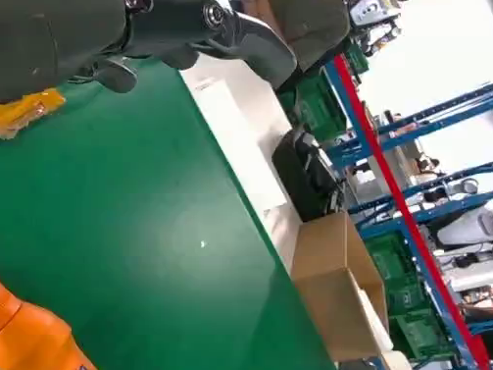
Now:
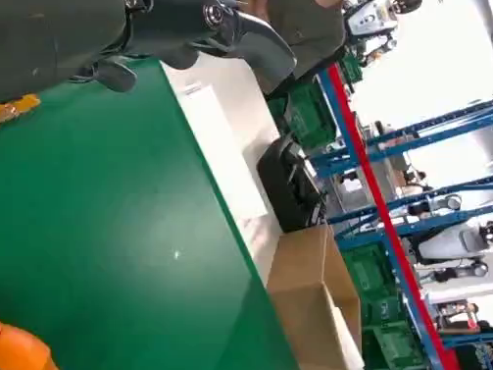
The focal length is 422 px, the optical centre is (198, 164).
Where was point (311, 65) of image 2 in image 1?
[317, 56]
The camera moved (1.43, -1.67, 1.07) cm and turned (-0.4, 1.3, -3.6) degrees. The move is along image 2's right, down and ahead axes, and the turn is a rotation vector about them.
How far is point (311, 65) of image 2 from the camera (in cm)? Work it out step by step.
Same point in image 1: (317, 56)
Lens distortion: small
Without the rotation = (317, 56) rotated by (0.4, -1.3, 3.6) degrees = (314, 61)
Shift in y = 61 − 65 = -4 px, too small to triangulate
Depth by eye ≈ 183.7 cm
